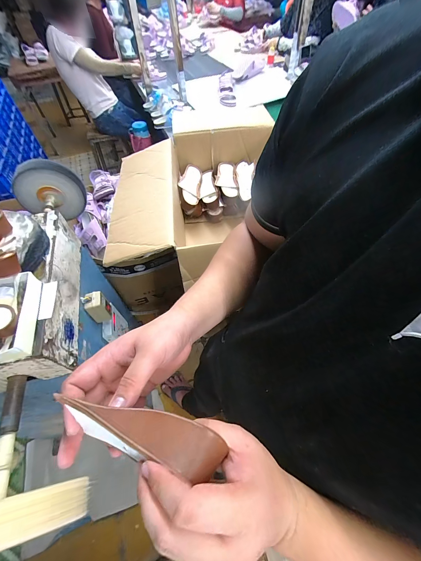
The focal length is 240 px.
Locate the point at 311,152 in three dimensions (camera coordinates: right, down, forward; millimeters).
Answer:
(86, -108, 206)

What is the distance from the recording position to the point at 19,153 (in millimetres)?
1823

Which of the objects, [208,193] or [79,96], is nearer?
[208,193]

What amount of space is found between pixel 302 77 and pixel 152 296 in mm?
1396

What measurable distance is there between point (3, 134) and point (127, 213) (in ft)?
5.945

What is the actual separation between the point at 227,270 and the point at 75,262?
583 millimetres

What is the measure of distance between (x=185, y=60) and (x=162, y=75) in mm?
373

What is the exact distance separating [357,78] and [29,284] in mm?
654

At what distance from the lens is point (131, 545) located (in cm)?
107.1

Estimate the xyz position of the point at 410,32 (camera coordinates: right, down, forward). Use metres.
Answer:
(0.130, -0.161, 0.157)

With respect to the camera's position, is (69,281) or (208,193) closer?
(69,281)

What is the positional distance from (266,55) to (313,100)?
2.565 m

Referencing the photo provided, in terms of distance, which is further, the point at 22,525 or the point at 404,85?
the point at 22,525

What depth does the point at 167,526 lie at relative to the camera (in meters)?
0.177

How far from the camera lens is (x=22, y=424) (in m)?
0.887

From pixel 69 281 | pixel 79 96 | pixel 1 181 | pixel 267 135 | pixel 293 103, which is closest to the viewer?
pixel 293 103

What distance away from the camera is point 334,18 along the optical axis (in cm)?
156.6

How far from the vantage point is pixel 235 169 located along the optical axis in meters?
0.931

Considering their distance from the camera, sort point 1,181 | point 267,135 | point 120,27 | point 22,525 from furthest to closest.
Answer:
point 1,181 → point 120,27 → point 267,135 → point 22,525

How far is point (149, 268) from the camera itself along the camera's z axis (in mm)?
1229

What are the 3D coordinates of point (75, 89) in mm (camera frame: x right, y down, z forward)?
(-980, -1387, 1755)

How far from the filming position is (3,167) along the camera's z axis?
1568mm

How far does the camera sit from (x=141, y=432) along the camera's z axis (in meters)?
0.218
